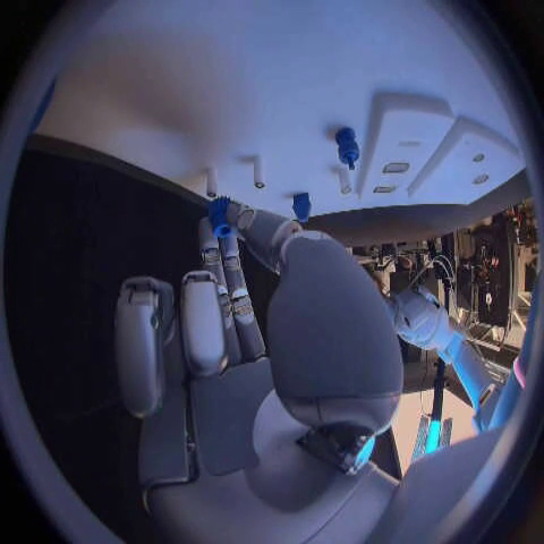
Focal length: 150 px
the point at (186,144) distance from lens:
83 mm
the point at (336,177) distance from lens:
132 mm
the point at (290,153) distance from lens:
104 mm
